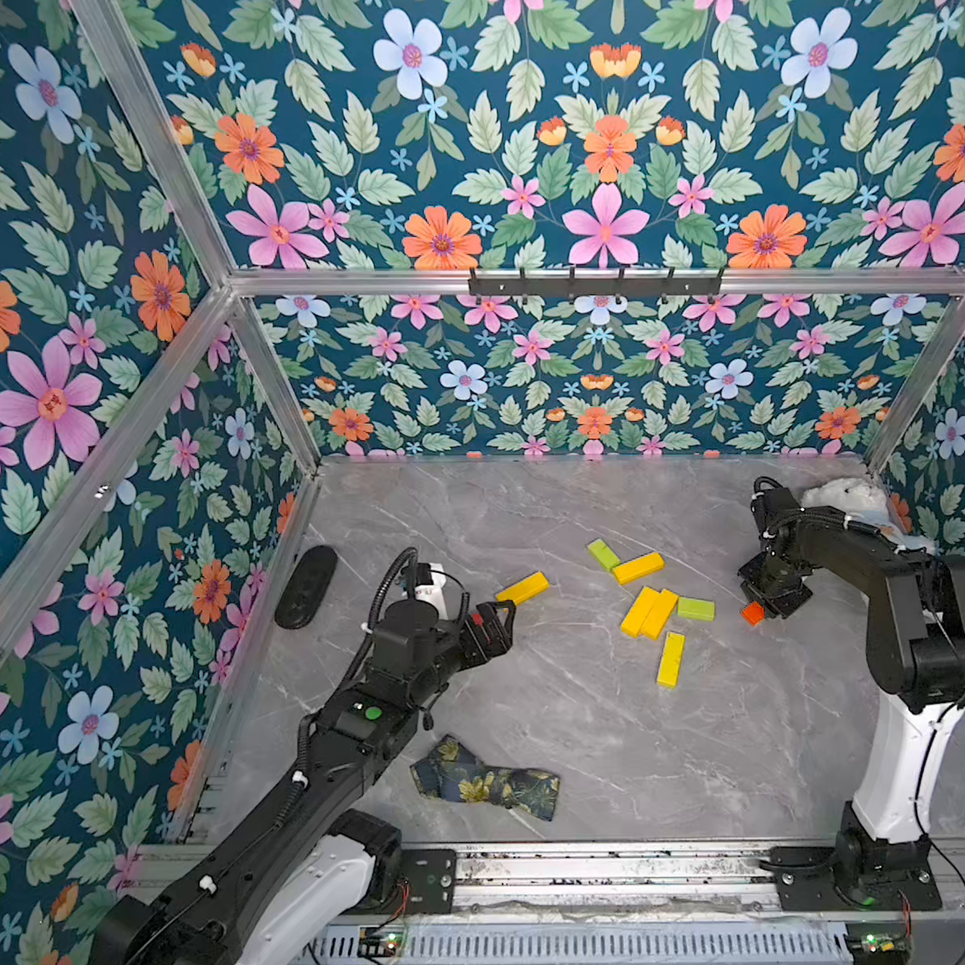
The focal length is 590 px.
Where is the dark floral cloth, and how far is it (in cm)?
(450, 770), 80.6 cm
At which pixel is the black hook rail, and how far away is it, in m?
(523, 285), 0.935 m
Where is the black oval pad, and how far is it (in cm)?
(312, 569), 101.4 cm
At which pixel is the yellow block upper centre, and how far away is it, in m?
(649, 564), 1.054 m
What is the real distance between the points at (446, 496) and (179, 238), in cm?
57.8
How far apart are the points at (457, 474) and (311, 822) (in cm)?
78.5
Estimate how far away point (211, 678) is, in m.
0.945
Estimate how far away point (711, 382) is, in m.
1.126
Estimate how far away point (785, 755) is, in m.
0.857
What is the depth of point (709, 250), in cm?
93.1
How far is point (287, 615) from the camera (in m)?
0.974
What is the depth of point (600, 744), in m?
0.865
